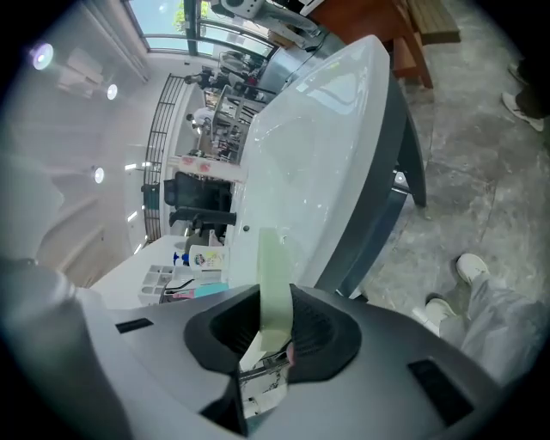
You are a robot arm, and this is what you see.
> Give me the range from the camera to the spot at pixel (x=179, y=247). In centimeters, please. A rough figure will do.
330 centimeters.
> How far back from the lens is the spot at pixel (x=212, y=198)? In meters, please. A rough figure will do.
About 1.47 meters.
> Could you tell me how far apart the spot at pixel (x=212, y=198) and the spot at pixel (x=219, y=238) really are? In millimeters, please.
It's about 526 millimeters.
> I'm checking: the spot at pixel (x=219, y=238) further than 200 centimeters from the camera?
No
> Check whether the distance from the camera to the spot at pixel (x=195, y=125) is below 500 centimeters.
Yes
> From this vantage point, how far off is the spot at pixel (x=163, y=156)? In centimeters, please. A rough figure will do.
It's 378 centimeters away.
